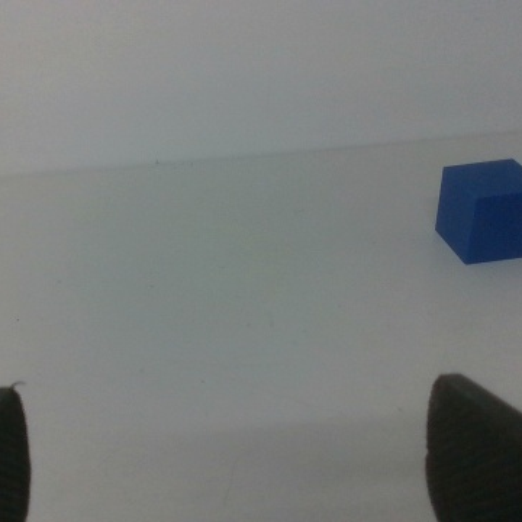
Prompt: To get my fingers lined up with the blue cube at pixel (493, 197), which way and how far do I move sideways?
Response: Right: 6.9in.

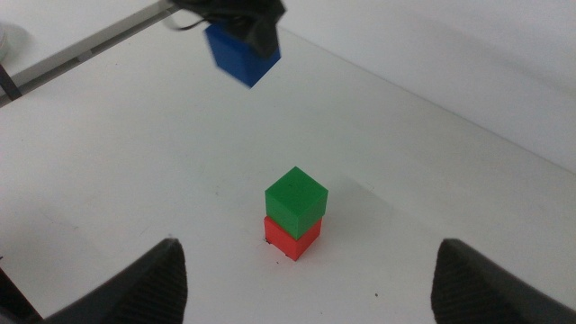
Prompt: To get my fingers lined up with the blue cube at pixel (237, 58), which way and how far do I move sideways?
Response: Left: 2.0in.

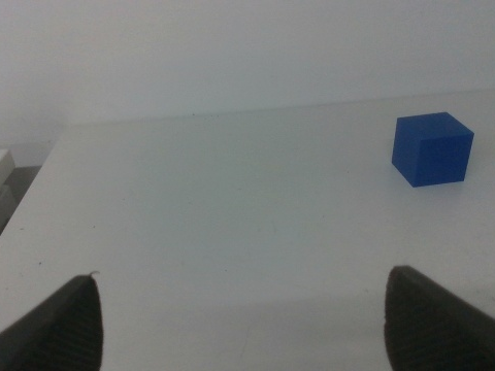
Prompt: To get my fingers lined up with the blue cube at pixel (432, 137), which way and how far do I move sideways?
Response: Right: 6.8in.

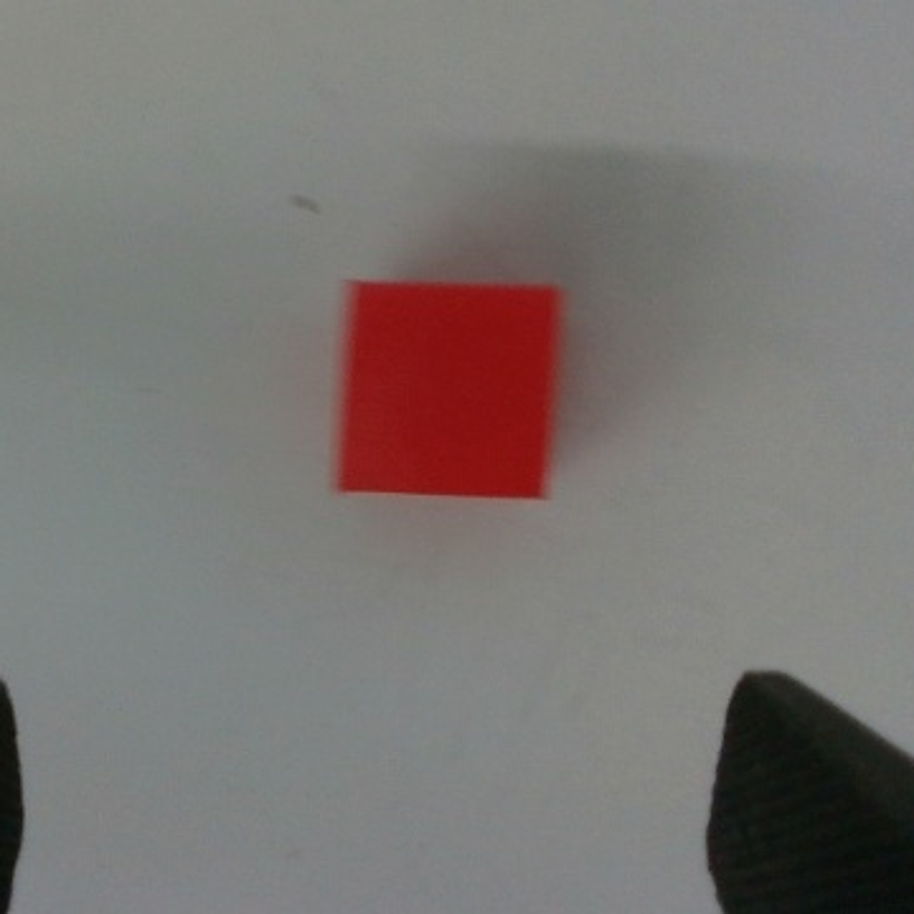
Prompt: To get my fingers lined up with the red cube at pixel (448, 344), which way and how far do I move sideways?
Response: Right: 1.1in.

